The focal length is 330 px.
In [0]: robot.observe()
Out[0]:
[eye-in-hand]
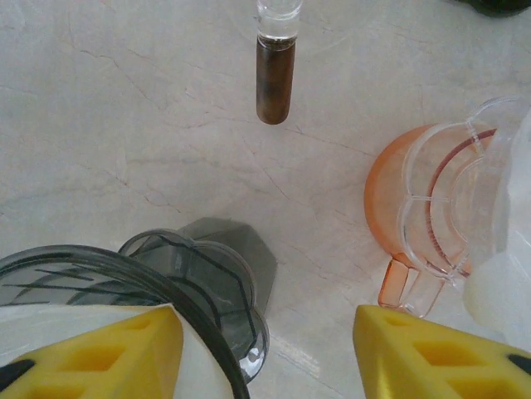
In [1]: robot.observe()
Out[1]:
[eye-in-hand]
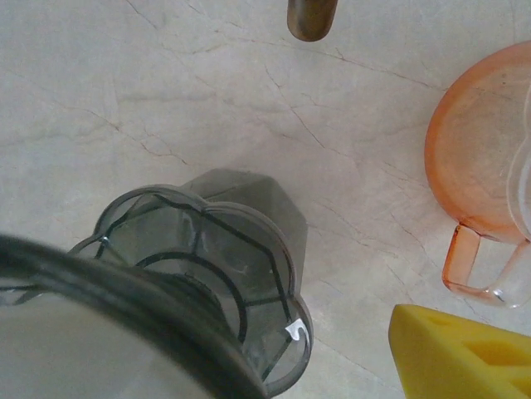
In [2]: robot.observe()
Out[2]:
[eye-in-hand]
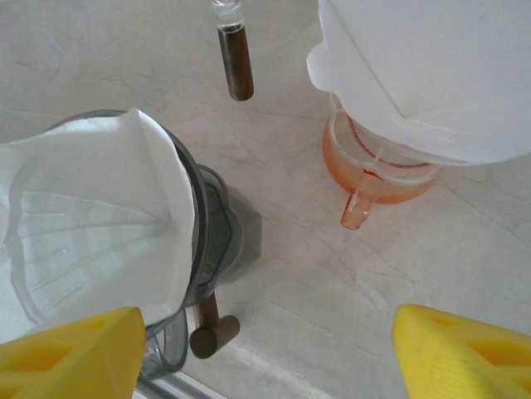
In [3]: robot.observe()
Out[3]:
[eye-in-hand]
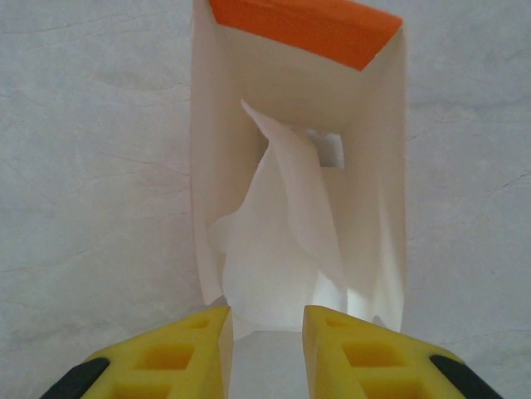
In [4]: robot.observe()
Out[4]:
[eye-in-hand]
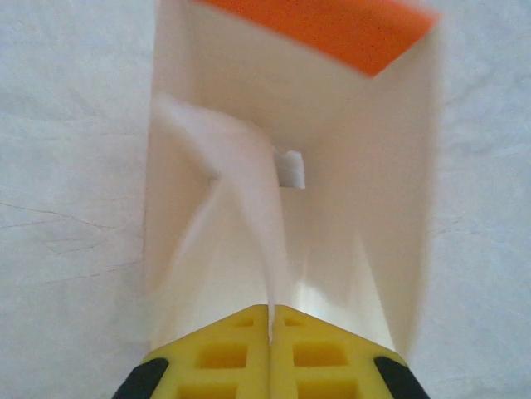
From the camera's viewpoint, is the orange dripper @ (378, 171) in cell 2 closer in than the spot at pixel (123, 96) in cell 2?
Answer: yes
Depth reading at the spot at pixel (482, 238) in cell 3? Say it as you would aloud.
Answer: twenty-one centimetres
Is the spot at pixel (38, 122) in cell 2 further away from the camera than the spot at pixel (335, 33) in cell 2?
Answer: yes
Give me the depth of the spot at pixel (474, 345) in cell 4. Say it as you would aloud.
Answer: twenty-two centimetres
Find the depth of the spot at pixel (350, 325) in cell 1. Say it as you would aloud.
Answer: twenty-two centimetres
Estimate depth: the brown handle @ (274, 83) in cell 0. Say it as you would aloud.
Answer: eighteen centimetres
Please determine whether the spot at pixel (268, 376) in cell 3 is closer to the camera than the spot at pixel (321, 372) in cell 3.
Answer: no
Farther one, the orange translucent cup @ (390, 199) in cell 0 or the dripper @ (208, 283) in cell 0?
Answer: the orange translucent cup
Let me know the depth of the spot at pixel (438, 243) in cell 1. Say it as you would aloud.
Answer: twenty centimetres
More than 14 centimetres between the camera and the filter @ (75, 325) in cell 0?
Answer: no
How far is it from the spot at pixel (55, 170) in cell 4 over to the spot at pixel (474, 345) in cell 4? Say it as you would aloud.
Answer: twenty-eight centimetres
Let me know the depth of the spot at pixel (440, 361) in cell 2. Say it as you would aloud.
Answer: seven centimetres
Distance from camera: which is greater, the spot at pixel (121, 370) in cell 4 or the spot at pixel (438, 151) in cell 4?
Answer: the spot at pixel (438, 151) in cell 4
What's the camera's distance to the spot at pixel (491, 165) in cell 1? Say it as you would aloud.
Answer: eighteen centimetres
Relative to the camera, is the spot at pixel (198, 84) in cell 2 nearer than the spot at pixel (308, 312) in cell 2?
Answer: no
